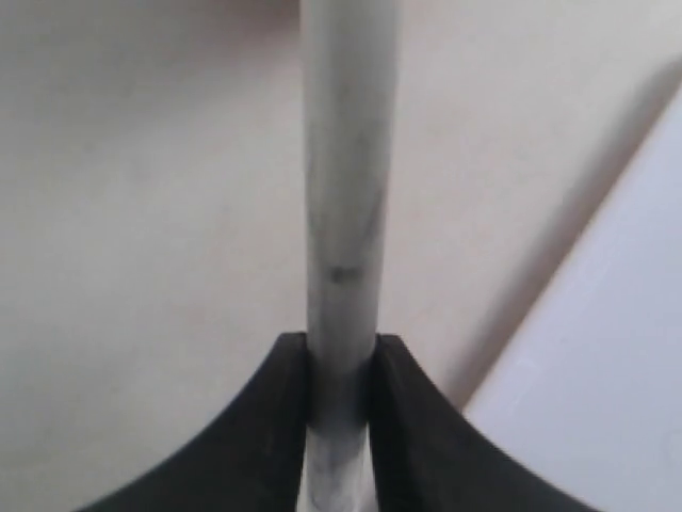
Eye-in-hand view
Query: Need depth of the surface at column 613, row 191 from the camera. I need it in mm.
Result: 201
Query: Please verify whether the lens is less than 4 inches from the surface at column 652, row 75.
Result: no
